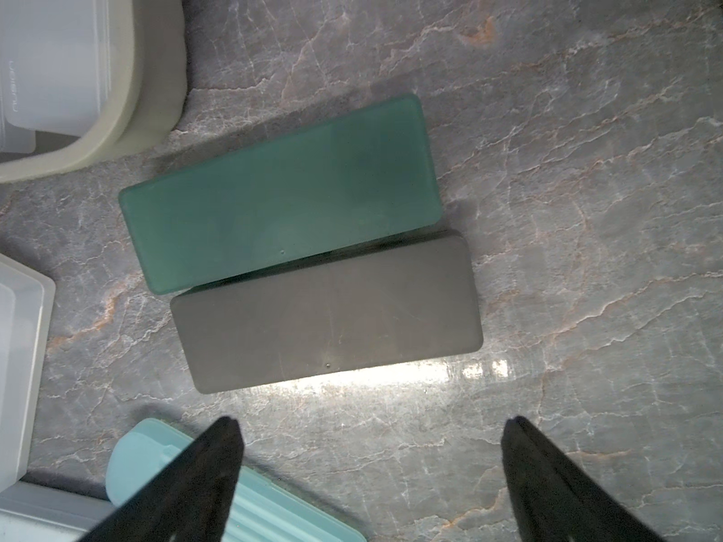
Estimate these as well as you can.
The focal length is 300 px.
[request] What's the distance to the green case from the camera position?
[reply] about 17 cm
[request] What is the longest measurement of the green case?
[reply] about 19 cm
